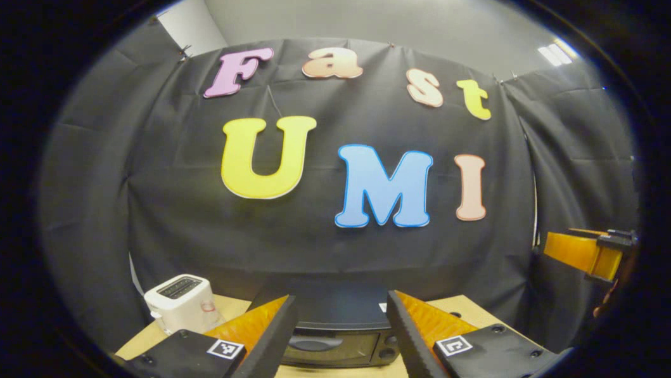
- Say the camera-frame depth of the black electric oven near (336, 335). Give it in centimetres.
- 28.8 centimetres
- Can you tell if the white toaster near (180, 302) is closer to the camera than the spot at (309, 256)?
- yes
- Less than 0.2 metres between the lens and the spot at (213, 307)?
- no
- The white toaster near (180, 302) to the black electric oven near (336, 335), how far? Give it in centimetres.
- 39.8 centimetres
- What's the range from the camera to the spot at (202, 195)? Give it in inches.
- 24.5 inches
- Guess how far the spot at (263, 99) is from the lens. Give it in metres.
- 0.678 metres
